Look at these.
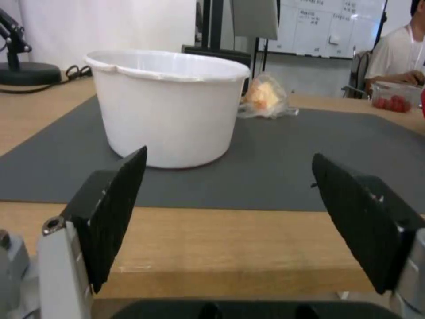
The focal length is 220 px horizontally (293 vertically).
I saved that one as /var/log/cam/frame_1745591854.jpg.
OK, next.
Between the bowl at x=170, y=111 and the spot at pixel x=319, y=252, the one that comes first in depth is the spot at pixel x=319, y=252.
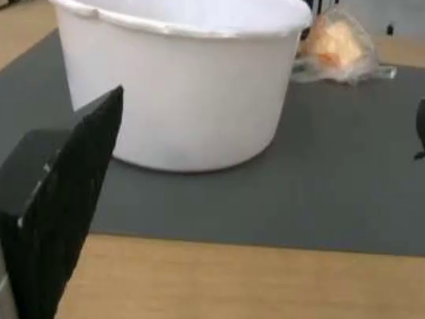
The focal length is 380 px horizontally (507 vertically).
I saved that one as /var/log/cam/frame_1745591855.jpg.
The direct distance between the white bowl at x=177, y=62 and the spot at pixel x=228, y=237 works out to 9.2 cm.
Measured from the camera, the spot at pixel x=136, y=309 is 20.7 cm away.
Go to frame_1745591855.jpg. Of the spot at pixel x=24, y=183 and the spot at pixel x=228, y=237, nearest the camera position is the spot at pixel x=24, y=183.
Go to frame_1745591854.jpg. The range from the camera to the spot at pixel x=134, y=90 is 22.3 cm.
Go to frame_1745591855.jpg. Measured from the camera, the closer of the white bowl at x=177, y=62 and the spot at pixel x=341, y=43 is the white bowl at x=177, y=62.
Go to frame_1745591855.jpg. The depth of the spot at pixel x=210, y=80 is 25.6 cm.
